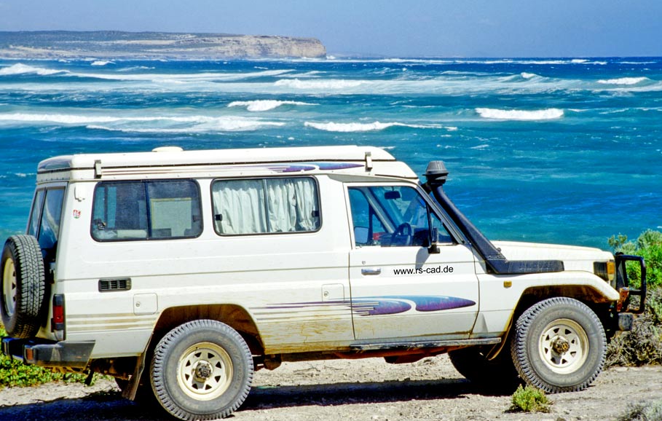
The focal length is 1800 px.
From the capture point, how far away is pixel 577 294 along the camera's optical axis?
56.0ft

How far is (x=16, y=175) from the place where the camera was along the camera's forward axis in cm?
6328

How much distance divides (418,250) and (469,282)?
55cm

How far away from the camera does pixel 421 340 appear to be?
16.1 m

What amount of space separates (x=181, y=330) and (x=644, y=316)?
7.47 metres

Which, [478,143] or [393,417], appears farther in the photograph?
[478,143]

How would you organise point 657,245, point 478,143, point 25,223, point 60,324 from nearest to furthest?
point 60,324, point 657,245, point 25,223, point 478,143

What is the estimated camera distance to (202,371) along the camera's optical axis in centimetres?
1550

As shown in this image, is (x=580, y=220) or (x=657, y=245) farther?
(x=580, y=220)

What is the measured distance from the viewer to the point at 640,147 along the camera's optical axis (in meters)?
77.0

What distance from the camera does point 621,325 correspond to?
17019 mm

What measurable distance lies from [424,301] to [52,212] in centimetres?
334

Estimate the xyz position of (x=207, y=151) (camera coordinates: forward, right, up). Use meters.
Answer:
(15.60, -1.07, 0.51)

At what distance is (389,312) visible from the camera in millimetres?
15749

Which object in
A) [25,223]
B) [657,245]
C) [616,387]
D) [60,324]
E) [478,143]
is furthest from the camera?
[478,143]

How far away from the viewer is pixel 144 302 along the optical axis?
1488cm

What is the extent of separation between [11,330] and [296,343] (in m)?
2.47

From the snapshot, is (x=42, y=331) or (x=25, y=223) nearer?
(x=42, y=331)

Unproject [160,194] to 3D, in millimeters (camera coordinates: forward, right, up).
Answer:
(15266, -1445, 133)

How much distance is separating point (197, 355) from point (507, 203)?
3824 centimetres

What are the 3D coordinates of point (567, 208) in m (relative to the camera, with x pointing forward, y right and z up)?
(51.96, 6.84, 0.05)

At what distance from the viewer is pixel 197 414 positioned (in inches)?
607

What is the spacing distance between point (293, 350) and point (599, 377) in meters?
4.17
